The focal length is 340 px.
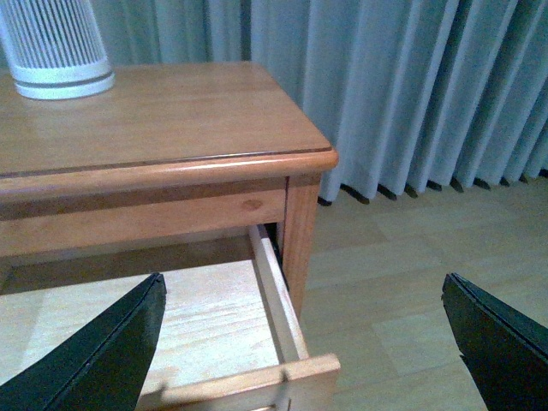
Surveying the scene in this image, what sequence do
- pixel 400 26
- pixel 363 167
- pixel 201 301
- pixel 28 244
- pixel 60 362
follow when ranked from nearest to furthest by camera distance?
1. pixel 60 362
2. pixel 28 244
3. pixel 201 301
4. pixel 400 26
5. pixel 363 167

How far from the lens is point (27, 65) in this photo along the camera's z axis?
16.82 inches

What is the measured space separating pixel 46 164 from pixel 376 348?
67.8cm

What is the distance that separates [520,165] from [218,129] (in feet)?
4.145

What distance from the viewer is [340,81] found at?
0.907 m

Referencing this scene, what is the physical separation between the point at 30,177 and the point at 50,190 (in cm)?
1.9

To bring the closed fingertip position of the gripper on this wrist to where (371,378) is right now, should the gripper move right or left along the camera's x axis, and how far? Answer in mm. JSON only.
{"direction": "right", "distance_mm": 183}

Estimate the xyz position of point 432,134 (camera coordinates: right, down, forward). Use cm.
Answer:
(49.1, -23.4, 104.9)

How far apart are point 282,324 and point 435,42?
33.61 inches

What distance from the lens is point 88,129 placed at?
369mm

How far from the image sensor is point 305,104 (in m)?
0.909

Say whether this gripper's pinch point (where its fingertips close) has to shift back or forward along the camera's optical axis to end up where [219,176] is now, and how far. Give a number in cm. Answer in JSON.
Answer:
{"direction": "forward", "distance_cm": 22.6}

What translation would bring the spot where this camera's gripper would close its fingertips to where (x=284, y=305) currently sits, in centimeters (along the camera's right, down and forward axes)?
(0.3, 7.8, 25.6)

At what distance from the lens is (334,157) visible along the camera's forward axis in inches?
13.74

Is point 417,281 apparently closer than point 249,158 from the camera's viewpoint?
No

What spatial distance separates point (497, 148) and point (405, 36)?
578mm

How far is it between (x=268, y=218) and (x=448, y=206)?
3.155 ft

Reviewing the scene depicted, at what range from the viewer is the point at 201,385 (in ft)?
0.801

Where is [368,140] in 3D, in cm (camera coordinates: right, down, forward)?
(29.1, -21.2, 105.1)

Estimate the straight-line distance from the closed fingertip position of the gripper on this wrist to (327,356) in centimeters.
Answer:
19.1

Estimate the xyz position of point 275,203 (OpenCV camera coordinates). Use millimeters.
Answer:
(1, -7, 378)

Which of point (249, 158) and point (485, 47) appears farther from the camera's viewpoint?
point (485, 47)

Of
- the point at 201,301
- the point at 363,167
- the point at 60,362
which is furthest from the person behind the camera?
the point at 363,167

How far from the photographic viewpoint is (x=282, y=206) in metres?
0.383

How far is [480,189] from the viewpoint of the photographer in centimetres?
124.0

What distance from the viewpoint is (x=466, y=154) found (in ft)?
3.871

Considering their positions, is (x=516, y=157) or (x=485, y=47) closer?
(x=485, y=47)
